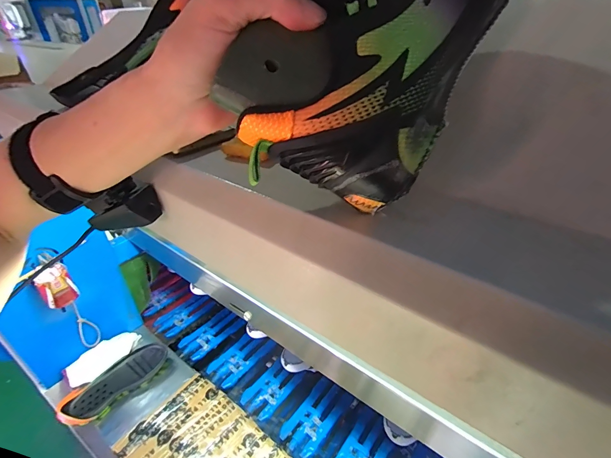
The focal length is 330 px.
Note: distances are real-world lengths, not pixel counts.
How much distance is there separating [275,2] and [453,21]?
0.357 feet

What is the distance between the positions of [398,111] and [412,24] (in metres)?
0.060

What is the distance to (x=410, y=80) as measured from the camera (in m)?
0.182

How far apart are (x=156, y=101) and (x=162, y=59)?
24 mm

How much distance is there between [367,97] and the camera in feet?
0.579

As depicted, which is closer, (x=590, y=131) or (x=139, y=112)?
(x=139, y=112)

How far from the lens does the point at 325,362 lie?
91.0 centimetres

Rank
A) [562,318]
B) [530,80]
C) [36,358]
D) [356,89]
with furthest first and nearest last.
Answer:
[36,358], [530,80], [356,89], [562,318]

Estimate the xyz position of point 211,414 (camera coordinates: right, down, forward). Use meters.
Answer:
(-0.229, 0.450, 0.806)

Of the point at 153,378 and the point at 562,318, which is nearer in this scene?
the point at 562,318

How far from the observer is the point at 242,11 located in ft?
0.577

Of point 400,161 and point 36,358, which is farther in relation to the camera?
point 36,358

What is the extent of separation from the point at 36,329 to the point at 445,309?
1.032 meters

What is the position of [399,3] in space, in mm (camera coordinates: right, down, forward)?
(56, -135, 198)

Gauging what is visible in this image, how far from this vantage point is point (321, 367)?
906 mm

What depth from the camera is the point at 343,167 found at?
18.2 cm

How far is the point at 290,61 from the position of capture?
0.188 meters

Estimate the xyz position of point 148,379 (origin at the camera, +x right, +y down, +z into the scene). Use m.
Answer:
(-0.414, 0.397, 0.878)

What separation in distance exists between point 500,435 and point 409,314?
74 millimetres

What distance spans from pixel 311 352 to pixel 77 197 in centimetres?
78.5

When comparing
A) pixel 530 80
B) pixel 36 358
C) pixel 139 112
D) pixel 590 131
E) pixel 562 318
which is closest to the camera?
pixel 562 318

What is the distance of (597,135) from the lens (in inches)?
8.82

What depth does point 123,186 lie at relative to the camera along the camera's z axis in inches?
11.82
